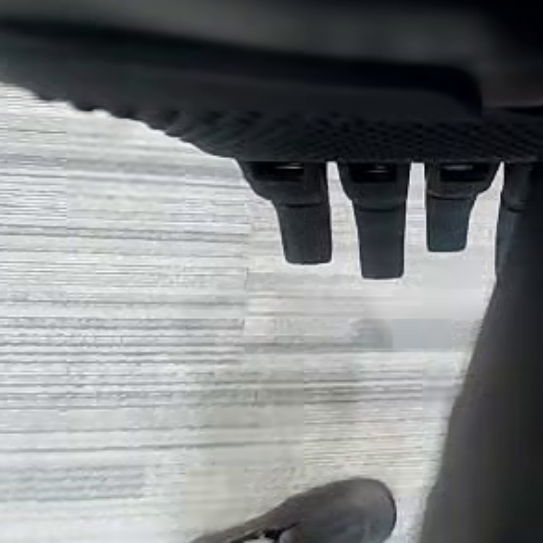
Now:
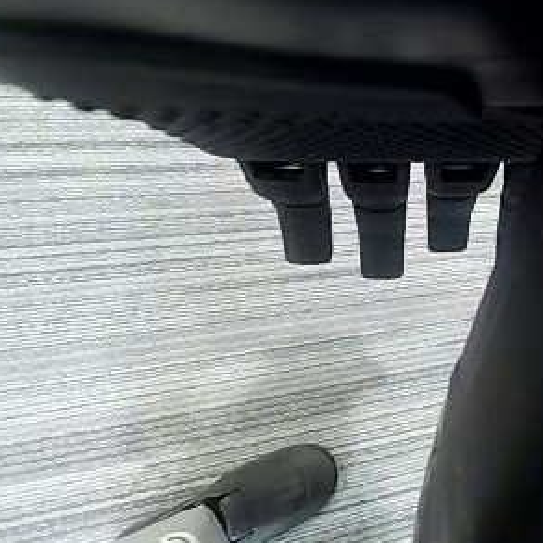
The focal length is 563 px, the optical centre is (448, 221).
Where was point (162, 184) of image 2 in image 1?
hidden
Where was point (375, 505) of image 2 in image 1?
out of view
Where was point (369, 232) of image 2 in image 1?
on the gripper
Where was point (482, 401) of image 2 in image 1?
on the gripper
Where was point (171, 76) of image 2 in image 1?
on the gripper
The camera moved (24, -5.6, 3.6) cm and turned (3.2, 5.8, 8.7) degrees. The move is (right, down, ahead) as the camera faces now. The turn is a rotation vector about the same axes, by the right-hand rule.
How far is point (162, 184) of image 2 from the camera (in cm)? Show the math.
In image 1: hidden, so can't triangulate
Depth ~ 59.7 cm
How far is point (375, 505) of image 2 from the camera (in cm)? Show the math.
In image 1: out of view, so can't triangulate
Depth ~ 56.8 cm
